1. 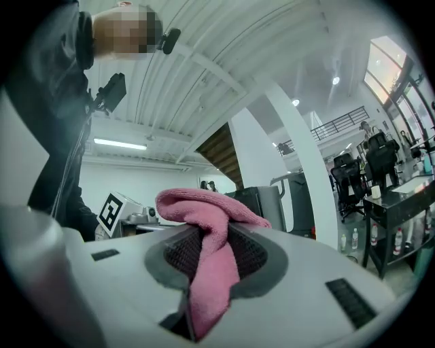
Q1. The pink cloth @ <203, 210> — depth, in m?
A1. 0.09

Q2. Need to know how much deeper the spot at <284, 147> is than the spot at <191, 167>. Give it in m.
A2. 2.37

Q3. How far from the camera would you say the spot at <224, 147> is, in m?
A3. 2.90

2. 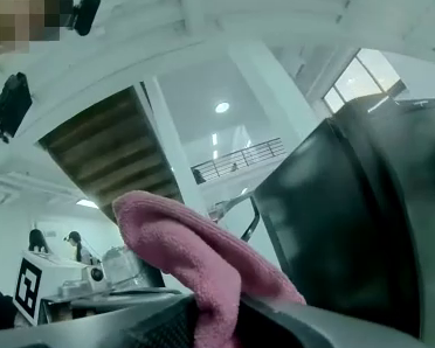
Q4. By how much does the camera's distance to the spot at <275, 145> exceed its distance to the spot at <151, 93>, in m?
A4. 6.34

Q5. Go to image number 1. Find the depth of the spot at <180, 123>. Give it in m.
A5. 2.17

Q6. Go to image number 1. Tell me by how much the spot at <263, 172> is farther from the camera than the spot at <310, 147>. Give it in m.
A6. 1.35

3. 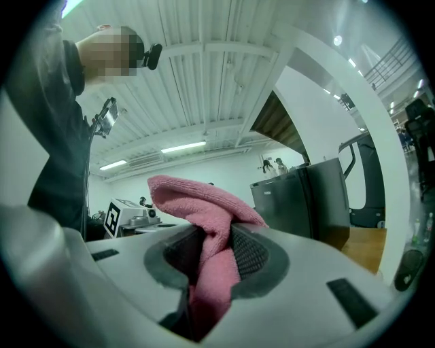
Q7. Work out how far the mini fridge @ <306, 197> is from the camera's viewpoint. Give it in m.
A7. 0.30

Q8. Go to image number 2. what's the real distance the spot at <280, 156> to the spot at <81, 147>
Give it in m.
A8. 7.35

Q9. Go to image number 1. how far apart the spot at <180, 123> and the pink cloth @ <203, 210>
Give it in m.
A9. 2.52

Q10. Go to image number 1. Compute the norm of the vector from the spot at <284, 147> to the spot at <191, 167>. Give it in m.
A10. 6.38

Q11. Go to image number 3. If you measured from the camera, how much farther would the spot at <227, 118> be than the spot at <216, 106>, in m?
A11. 0.46

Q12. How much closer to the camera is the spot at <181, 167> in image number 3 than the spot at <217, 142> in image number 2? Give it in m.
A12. 3.91

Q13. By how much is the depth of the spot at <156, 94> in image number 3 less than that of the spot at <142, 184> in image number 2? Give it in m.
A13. 1.12

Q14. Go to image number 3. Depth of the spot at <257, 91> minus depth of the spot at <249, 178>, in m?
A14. -2.44

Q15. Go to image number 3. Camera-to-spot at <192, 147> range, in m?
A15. 3.58

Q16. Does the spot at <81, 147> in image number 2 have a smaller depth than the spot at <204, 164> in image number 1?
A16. yes

